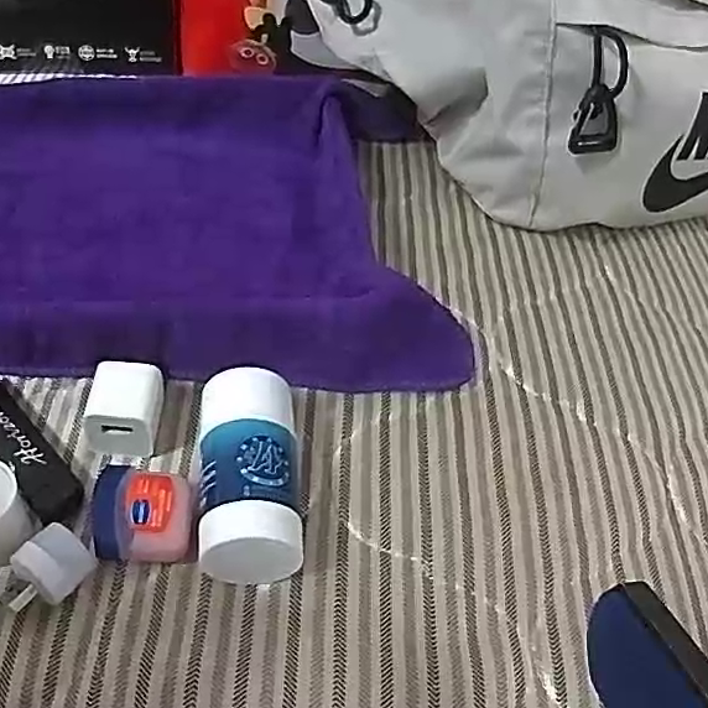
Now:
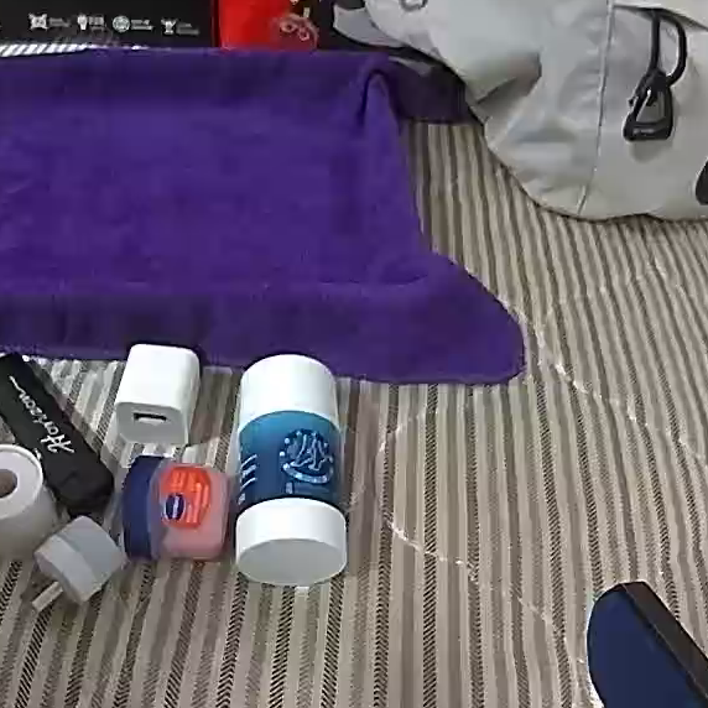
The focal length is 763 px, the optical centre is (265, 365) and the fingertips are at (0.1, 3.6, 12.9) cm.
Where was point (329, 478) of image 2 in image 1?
[284, 480]
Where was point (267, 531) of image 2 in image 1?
[227, 532]
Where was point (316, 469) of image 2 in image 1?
[272, 472]
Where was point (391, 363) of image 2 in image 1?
[346, 372]
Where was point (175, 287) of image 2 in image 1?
[137, 305]
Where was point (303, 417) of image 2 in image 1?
[259, 424]
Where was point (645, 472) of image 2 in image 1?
[594, 469]
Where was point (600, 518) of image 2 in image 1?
[551, 514]
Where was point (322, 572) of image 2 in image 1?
[281, 570]
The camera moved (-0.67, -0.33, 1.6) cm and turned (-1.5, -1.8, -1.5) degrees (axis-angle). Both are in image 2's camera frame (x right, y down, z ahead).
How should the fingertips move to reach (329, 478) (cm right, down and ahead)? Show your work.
Match in image 1: (284, 480)
Lens distortion: small
Corrected for the turn = (284, 480) rotated by (1.5, 1.8, 1.5) degrees = (305, 461)
Disparity in x = 305 − 329 = -24 px
Pixels from centre = 305 − 265 = 40 px
Depth = (focal length × move right − pixels from centre × move ahead) / disparity = (763 × (-0.67) − 40 × 1.6) / (-24) = (-511.21 − 64) / (-24) = -575.21 / (-24) = 24.0 cm
Right of the camera = (x − centre x) × depth / focal length = (329 − 265) × 24.0 / 763 = 2.0 cm
Down from the camera = (y − centre y) × depth / focal length = (478 − 365) × 24.0 / 763 = 3.6 cm
Offset = (right, down, depth) − fingertips = (2.0, 3.6, 24.0) − (0.1, 3.6, 12.9) = (1.9, 0.0, 11.1) cm
Between the fingers? no
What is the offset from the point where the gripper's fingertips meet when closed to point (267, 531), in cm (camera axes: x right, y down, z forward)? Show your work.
Match in image 1: (227, 532)
Lens distortion: small
Corrected for the turn = (227, 532) rotated by (1.5, 1.8, 1.5) degrees = (247, 510)
Disparity in y = 510 − 531 = -21 px
Pixels from centre = 510 − 365 = 145 px
Depth = (focal length × move down − pixels from centre × move ahead) / disparity = (763 × (-0.33) − 145 × 1.6) / (-21) = (-251.79 − 232) / (-21) = -483.79 / (-21) = 23.0 cm
Right of the camera = (x − centre x) × depth / focal length = (267 − 265) × 23.0 / 763 = 0.1 cm
Down from the camera = (y − centre y) × depth / focal length = (531 − 365) × 23.0 / 763 = 5.0 cm
Offset = (right, down, depth) − fingertips = (0.1, 5.0, 23.0) − (0.1, 3.6, 12.9) = (0.0, 1.4, 10.1) cm
Between the fingers? no
